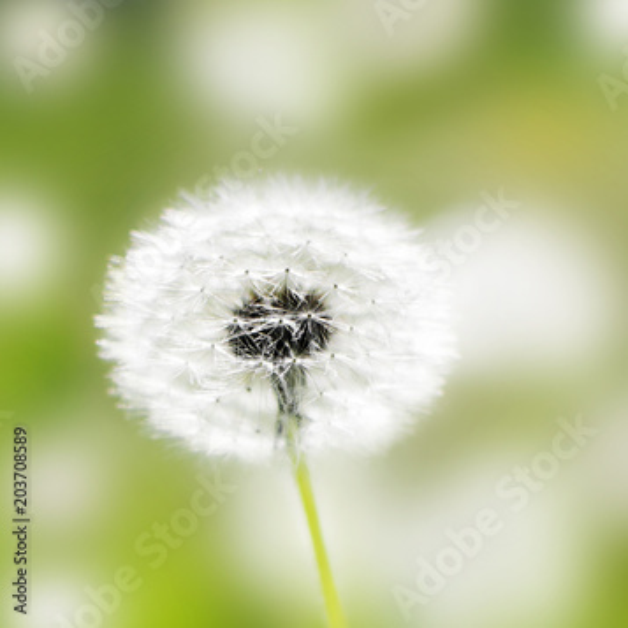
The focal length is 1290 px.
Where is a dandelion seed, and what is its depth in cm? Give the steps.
Pixel: (275, 322)
Endpoints: (99, 319), (447, 326)
Apparent size = sqrt((447 - 99)^2 + (326 - 319)^2) = 348 px
Actual size: about 4.5 cm
Depth = focal length * actual size / apparent size = 1290 * 4.5 / 348 = 16.7 cm
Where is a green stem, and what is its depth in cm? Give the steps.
Pixel: (319, 544)
Endpoints: (299, 456), (338, 627)
Apparent size = sqrt((338 - 299)^2 + (627 - 456)^2) = 175 px
Actual size: about 2.2 cm
Depth = focal length * actual size / apparent size = 1290 * 2.2 / 175 = 16.2 cm
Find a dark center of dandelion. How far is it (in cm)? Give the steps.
Pixel: (280, 326)
Endpoints: (229, 335), (329, 319)
Apparent size = sqrt((329 - 229)^2 + (335 - 319)^2) = 101 px
Actual size: about 1.3 cm
Depth = focal length * actual size / apparent size = 1290 * 1.3 / 101 = 16.6 cm
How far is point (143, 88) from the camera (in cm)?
21.2
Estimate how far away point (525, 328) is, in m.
0.212
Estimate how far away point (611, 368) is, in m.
0.210
